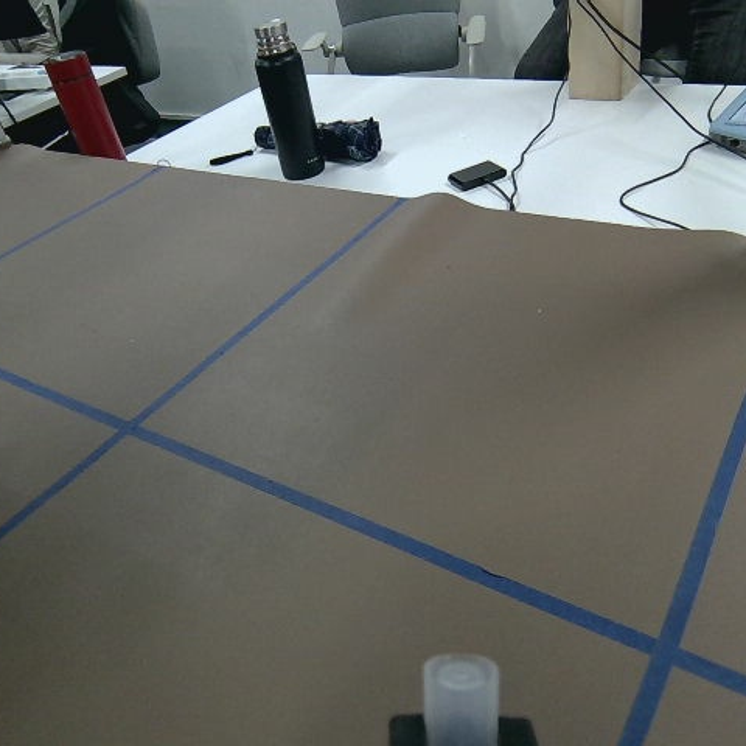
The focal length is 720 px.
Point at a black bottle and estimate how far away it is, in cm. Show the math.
Location: (280, 62)
Opposite edges: (266, 104), (308, 94)
Size in pixels = sqrt((308 - 266)^2 + (104 - 94)^2) = 43 px
True size ≈ 6.5 cm
Distance = focal length * true size / size in pixels = 720 * 6.5 / 43 = 108.8 cm
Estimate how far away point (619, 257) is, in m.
0.626
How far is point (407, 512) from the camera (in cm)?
44.0
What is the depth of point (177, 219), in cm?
84.2
